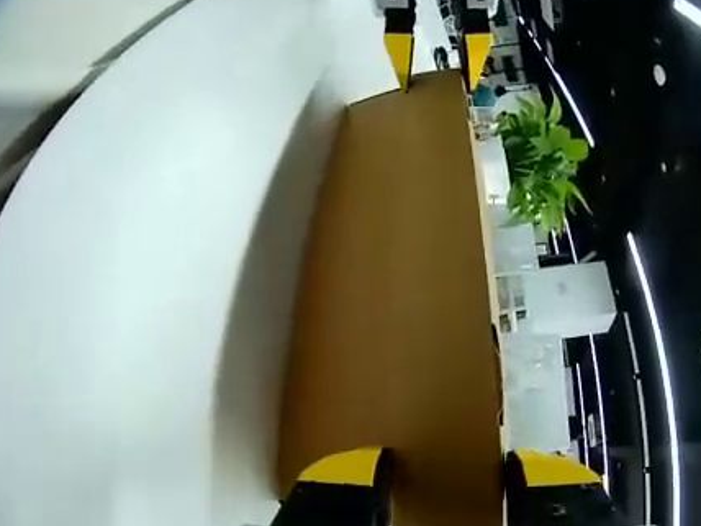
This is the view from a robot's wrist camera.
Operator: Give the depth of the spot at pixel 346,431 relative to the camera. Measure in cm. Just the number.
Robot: 13.0
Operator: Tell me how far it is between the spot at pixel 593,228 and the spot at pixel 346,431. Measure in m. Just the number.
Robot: 5.453
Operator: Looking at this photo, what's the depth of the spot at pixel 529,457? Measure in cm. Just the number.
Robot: 8.6
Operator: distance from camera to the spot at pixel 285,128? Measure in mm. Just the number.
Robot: 200
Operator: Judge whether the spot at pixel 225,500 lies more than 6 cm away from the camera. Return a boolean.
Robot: true
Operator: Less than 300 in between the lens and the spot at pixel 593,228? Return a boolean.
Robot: true
